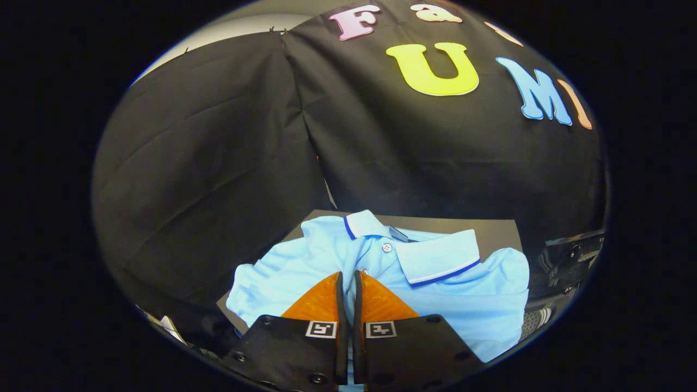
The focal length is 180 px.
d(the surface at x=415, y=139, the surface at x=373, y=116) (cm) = 19.6
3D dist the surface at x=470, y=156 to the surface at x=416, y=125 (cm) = 24.2
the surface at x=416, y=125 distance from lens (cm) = 57.8
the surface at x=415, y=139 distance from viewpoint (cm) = 61.5
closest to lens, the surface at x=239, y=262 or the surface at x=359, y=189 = surface at x=239, y=262
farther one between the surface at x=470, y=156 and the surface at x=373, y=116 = surface at x=373, y=116
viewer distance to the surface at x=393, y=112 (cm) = 59.0
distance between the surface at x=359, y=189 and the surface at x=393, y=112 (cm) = 43.9
